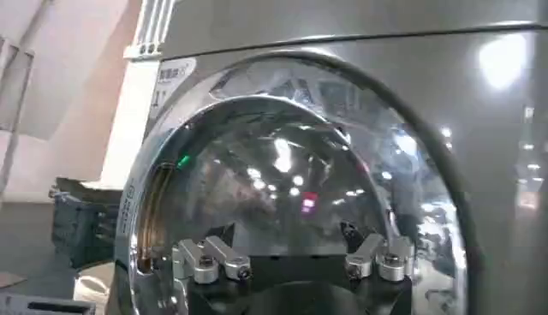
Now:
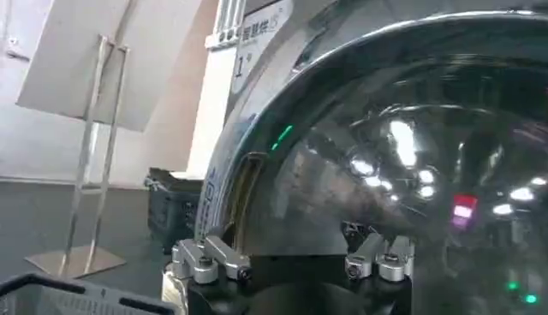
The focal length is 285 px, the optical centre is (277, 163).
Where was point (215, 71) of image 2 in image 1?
[134, 81]
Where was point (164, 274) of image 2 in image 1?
[77, 280]
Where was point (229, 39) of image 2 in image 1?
[149, 53]
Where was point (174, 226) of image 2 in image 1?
[84, 237]
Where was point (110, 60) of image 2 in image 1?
[14, 63]
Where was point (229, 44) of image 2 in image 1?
[150, 58]
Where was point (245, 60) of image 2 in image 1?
[161, 94]
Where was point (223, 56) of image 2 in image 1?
[143, 68]
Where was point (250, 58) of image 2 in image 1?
[165, 93]
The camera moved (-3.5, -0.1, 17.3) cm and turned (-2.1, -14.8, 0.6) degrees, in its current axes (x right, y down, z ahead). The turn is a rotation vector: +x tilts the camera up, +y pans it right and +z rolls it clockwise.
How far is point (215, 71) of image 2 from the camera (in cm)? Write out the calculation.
Match in image 1: (134, 81)
Lens distortion: small
With the camera's turn undone = (134, 81) rotated by (2.1, 14.8, -0.6) degrees = (215, 78)
Parallax in y = 78 - 71 = 7 px, too small to triangulate
Estimated depth ≈ 197.8 cm
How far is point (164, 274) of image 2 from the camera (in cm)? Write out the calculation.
Match in image 1: (77, 280)
Lens distortion: small
With the camera's turn undone = (77, 280) rotated by (2.1, 14.8, -0.6) degrees = (175, 256)
Parallax in y = 256 - 274 = -18 px
Pixels from centre = 256 - 163 = 93 px
Depth = (focal length × move down - pixels from centre × move ahead) / parallax = (285 × (-0.1) - 93 × 17.3) / (-18) = (-28.5 - 1608.9) / (-18) = -1637.4 / (-18) = 91.0 cm
